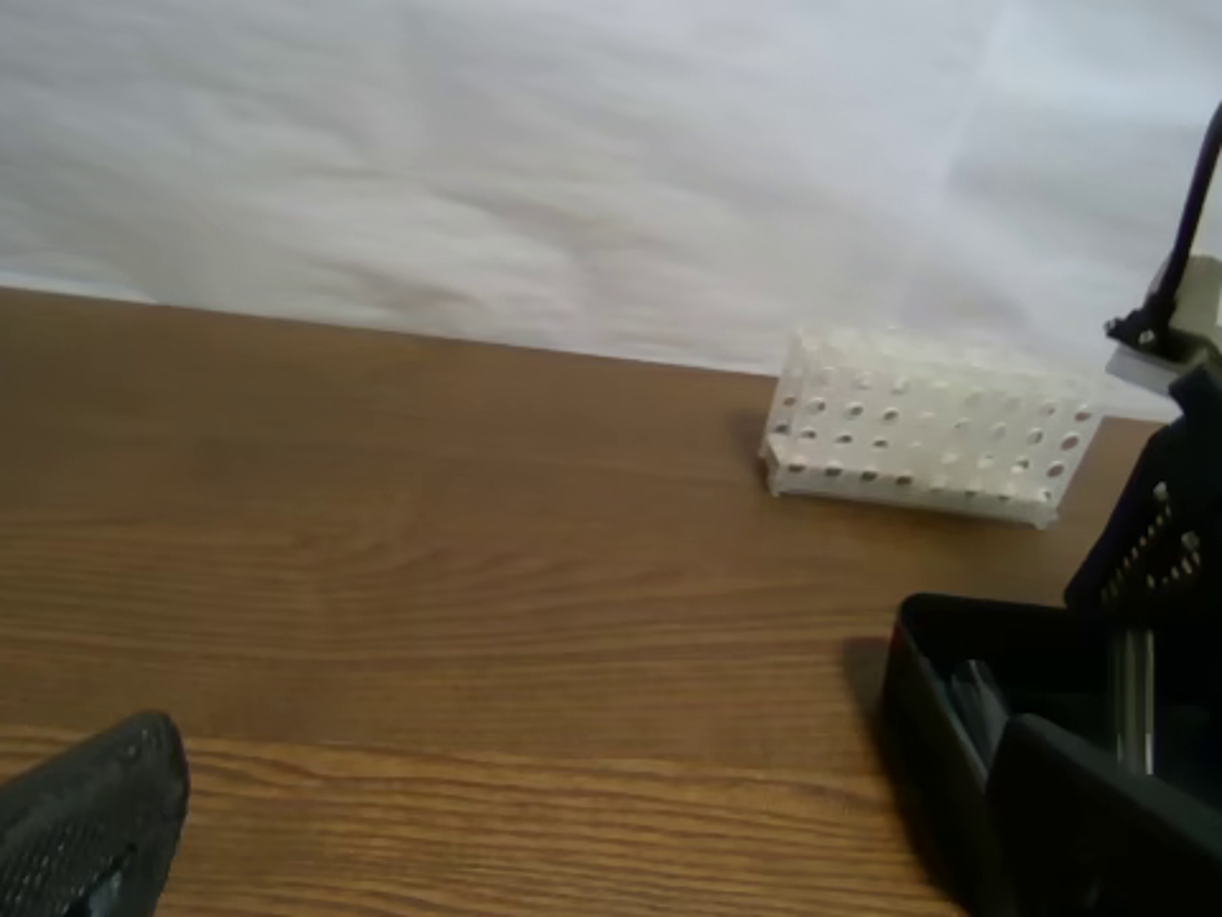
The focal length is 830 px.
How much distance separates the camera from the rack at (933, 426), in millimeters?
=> 476 mm from the camera.
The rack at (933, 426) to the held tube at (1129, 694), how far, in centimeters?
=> Somewhere around 19.6 cm.
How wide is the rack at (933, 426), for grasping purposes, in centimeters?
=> 10.0 cm, roughly.
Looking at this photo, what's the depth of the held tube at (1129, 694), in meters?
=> 0.314 m or so.
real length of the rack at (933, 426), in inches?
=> 7.3 in, roughly.
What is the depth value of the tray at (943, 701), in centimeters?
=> Somewhere near 30.6 cm.
